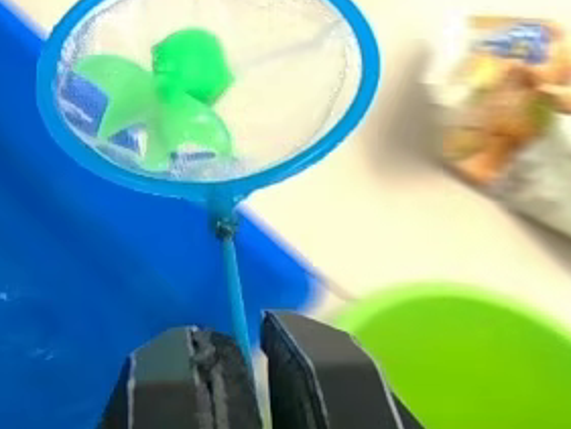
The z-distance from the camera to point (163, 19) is 18.8 cm.
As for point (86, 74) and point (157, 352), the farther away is point (86, 74).
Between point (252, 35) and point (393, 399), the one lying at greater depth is point (252, 35).
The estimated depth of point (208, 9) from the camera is 18.8 cm.
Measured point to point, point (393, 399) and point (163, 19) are 13.7 cm apart.
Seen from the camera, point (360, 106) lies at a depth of 17.8 cm.
